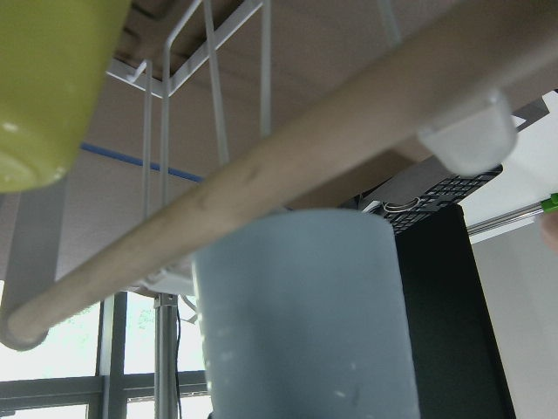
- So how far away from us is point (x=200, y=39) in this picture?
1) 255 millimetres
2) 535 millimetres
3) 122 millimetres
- 1) 255 millimetres
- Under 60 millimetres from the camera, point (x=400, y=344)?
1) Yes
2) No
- 2) No
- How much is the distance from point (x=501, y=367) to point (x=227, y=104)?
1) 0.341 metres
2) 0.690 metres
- 1) 0.341 metres
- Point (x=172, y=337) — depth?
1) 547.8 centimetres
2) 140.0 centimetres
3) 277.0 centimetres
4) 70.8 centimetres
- 4) 70.8 centimetres
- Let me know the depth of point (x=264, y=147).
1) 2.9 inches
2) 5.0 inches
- 1) 2.9 inches
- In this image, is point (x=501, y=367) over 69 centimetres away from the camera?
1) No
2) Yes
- 1) No
